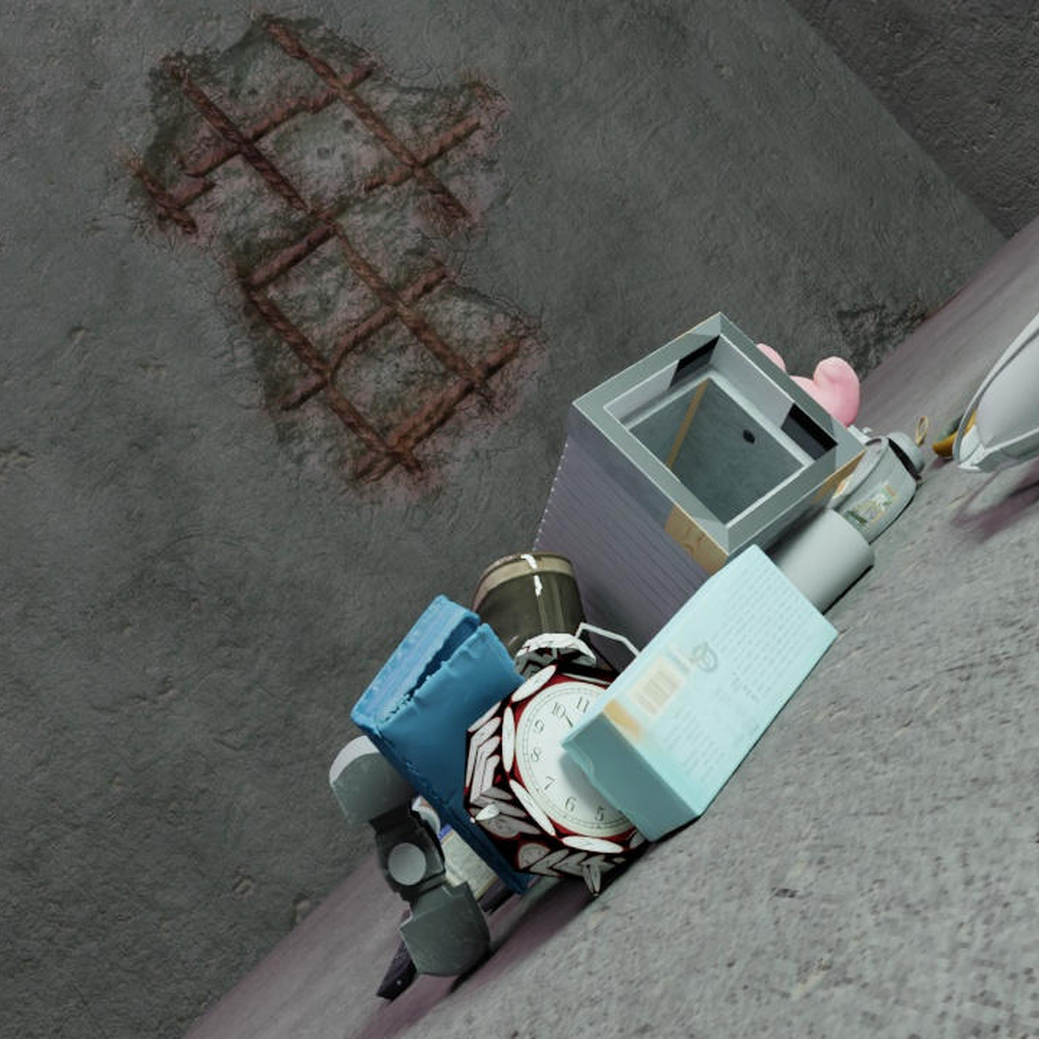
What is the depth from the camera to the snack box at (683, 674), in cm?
73.7
